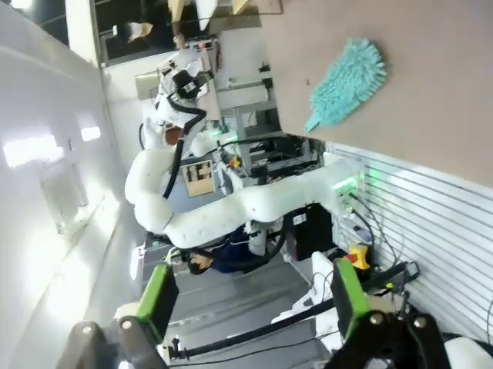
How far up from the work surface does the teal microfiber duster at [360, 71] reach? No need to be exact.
It stands 47 millimeters high.
